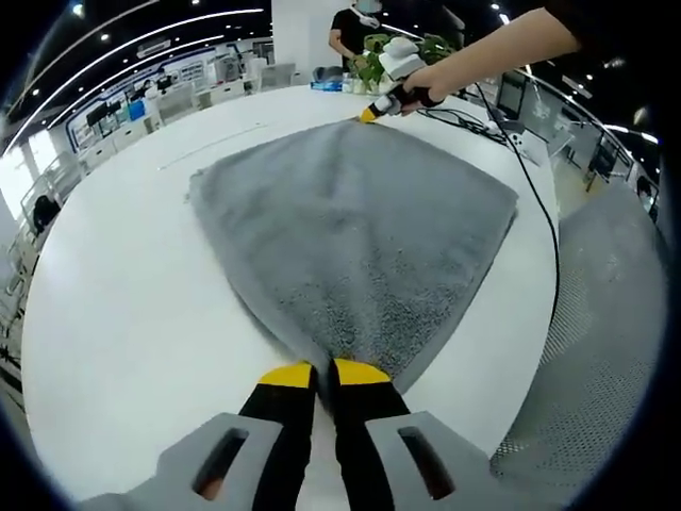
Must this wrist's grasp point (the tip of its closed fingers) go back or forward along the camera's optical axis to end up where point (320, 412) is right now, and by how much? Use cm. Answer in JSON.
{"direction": "back", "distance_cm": 2.2}

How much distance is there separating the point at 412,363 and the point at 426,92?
38.9 cm

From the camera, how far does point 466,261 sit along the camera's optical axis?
0.173 meters

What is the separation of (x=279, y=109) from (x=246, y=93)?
228.6 centimetres

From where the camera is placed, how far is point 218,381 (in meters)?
0.113

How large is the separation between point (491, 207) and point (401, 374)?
227 mm

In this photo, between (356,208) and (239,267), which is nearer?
(239,267)

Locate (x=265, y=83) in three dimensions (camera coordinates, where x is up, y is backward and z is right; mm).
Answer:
(2112, -2017, -806)

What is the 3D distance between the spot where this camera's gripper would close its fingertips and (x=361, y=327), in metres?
0.024

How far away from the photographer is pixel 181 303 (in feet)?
0.481

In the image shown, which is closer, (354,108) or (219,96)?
(354,108)

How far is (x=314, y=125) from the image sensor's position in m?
0.397

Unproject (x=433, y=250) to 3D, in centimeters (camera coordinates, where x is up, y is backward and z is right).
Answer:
(0.7, -17.8, 8.5)

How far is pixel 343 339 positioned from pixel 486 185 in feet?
0.930

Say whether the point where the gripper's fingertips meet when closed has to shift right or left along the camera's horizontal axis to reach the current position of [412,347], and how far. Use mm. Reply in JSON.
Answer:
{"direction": "right", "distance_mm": 52}

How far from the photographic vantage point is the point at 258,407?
2.63 inches

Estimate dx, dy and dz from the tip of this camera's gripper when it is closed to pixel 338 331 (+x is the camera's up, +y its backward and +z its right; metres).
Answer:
(0.007, -0.006, 0.006)

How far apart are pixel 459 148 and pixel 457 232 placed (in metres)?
0.294

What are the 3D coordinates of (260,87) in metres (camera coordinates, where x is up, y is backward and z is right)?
(1.999, -1.973, -0.844)

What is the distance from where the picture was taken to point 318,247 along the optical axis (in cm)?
17.9

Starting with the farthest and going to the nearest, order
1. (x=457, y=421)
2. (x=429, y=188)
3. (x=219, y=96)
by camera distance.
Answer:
(x=219, y=96) → (x=429, y=188) → (x=457, y=421)

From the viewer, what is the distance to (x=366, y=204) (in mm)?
214

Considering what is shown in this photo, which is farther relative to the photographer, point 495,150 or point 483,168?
point 495,150

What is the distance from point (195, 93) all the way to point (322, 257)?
2.844m

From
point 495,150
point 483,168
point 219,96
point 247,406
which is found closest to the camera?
point 247,406

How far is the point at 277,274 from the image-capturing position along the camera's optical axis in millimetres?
162

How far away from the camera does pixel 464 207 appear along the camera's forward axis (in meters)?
0.220
